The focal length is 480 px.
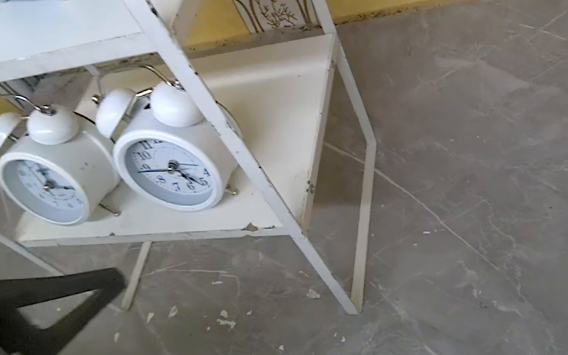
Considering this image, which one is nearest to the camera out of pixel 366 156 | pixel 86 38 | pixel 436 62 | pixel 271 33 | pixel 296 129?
pixel 86 38

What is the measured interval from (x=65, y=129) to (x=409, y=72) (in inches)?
16.62

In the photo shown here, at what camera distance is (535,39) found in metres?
0.584

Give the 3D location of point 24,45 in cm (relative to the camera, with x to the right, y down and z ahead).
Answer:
(-14.0, -6.7, 27.9)

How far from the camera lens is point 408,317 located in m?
0.456

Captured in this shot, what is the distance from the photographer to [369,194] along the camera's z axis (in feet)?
1.794

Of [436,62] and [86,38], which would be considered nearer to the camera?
[86,38]

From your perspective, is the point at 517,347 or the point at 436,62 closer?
the point at 517,347

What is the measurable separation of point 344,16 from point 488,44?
0.250m

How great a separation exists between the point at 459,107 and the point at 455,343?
26.7 cm

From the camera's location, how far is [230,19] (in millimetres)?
849

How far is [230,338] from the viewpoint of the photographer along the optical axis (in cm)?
51.3

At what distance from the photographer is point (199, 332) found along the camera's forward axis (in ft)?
1.743

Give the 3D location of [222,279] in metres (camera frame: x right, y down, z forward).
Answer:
(-0.067, 0.108, 0.558)

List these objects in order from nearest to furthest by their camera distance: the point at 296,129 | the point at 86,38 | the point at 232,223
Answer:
the point at 86,38 → the point at 232,223 → the point at 296,129

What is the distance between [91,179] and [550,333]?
1.319 ft

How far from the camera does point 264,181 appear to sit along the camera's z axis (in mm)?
315

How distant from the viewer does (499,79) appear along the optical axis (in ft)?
1.874

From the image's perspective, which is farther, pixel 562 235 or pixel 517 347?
pixel 562 235

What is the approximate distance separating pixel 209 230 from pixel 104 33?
0.174m

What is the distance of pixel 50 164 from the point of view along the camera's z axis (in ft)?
1.259

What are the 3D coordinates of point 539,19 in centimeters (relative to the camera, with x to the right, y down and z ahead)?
(33.1, -19.0, 60.1)

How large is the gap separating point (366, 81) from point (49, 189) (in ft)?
1.331
